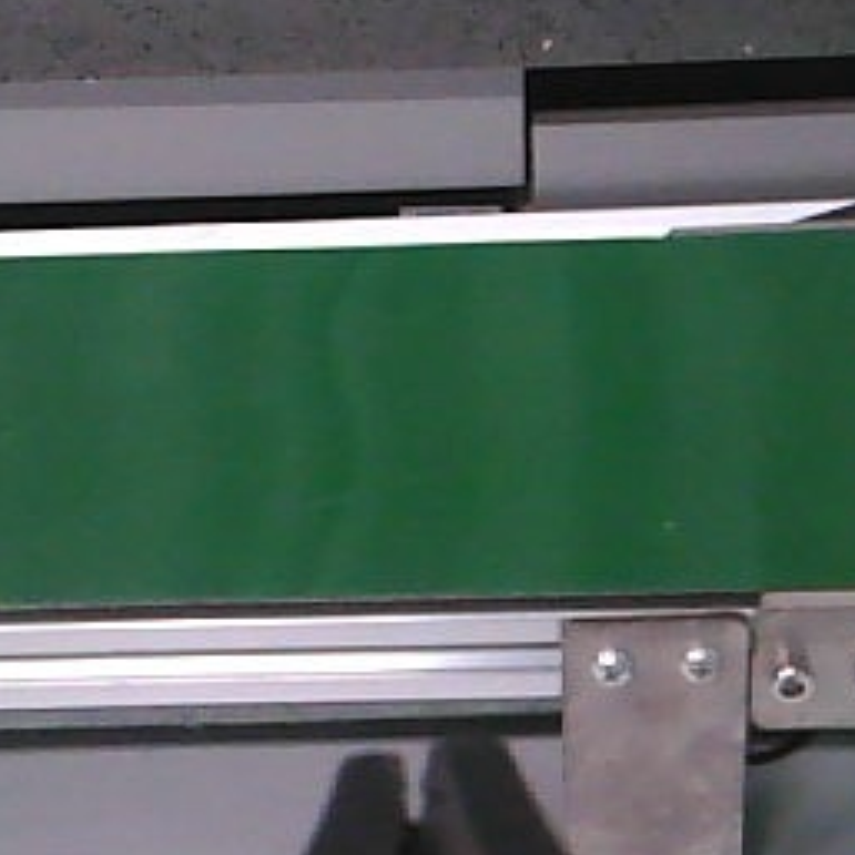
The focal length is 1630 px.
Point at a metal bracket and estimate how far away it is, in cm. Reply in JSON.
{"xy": [653, 686], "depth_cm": 29.5}
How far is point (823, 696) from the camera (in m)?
0.291
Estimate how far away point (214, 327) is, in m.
0.387
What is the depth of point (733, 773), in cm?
30.4
